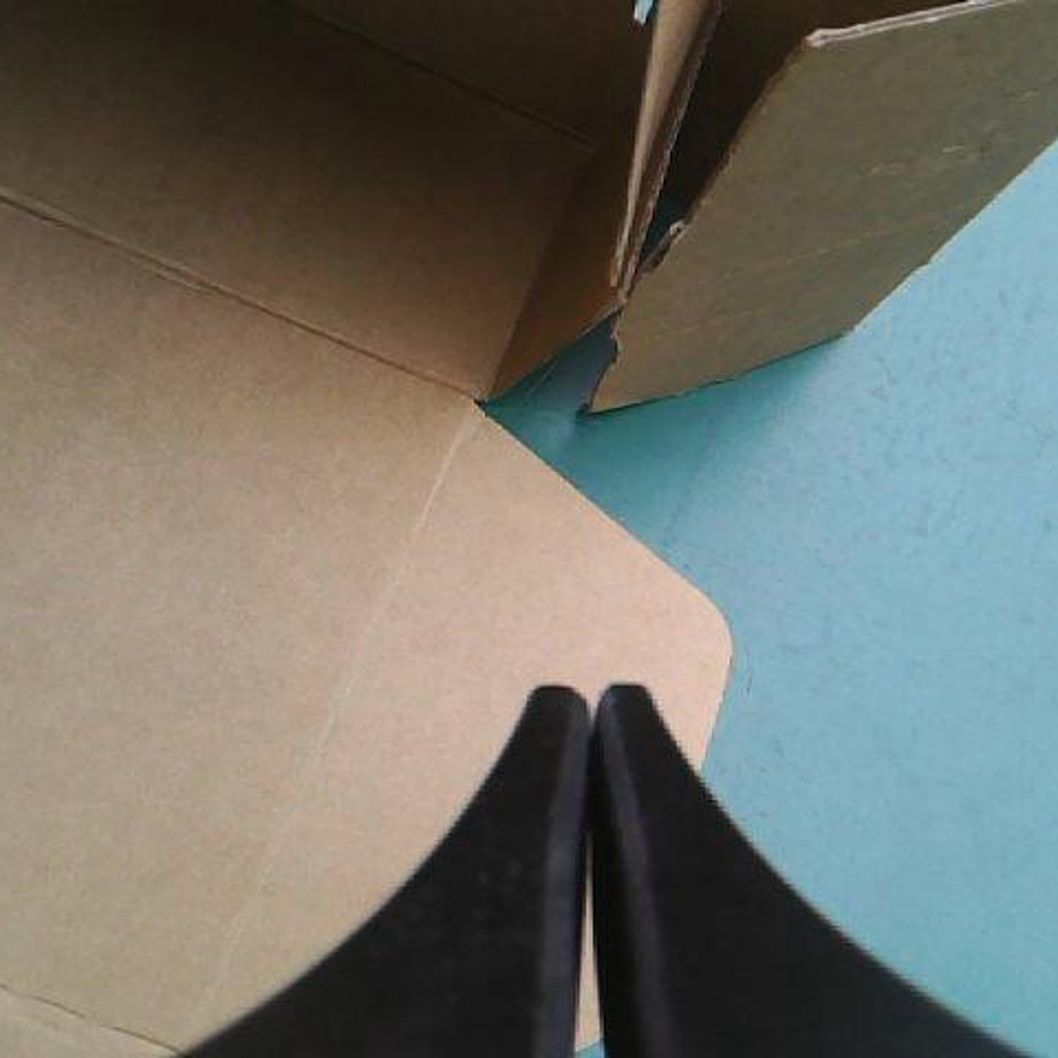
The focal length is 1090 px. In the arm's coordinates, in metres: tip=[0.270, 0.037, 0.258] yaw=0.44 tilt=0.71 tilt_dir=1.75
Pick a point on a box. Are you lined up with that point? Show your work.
Box: pixel (225, 589)
Spot straight below the gripper: (428, 803)
Offset right in the image ≈ -0.056 m
Offset up in the image ≈ 0.053 m
Image right, in the arm's axes = (cos(yaw), sin(yaw)) = (cos(0.44), sin(0.44)) = (0.905, 0.426)
Image up, in the arm's axes = (-sin(yaw), cos(yaw)) = (-0.426, 0.905)
Move = offset right · image right + offset up · image up = -0.056 · (0.905, 0.426) + 0.053 · (-0.426, 0.905) = (-0.073, 0.024) m
Goal = tip + move = (0.270, 0.037) + (-0.073, 0.024) = (0.197, 0.061) m
Length of the move = √((-0.073)² + 0.024²) = 0.077 m
Lined up (within 0.02 m)? 0.077 ≥ 0.02, so no
